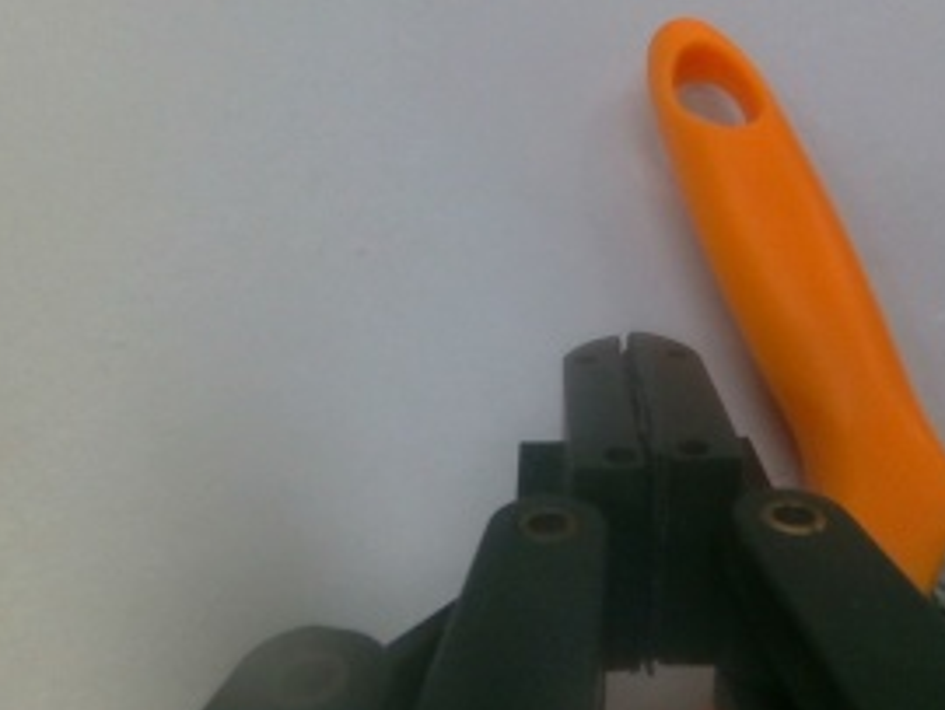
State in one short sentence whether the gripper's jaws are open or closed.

The gripper's jaws are closed.

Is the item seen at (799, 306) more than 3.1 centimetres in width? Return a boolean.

False

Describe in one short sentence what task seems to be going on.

The gripper is positioned beside an orange-handled utensil, perhaps to pick it up or just after putting it down.

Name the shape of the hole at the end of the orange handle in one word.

Oval

